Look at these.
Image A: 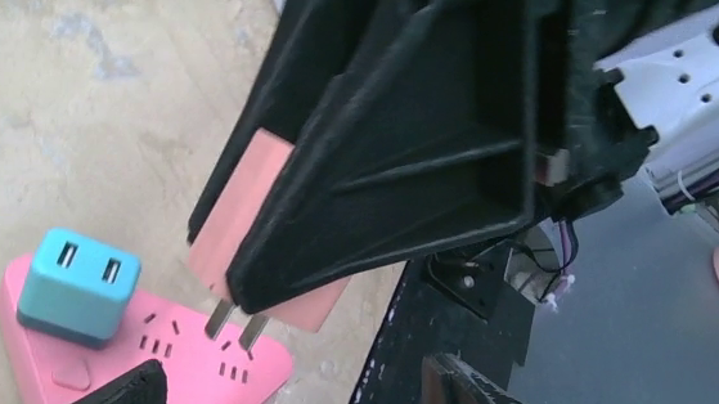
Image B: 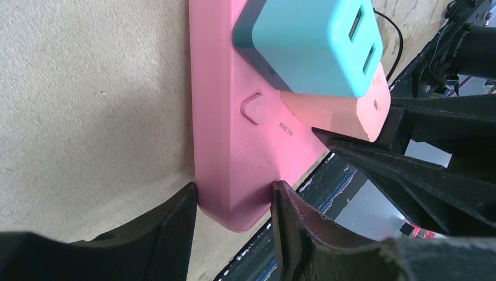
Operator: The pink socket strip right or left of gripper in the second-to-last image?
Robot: Left
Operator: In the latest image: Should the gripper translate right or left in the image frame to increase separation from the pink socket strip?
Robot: Left
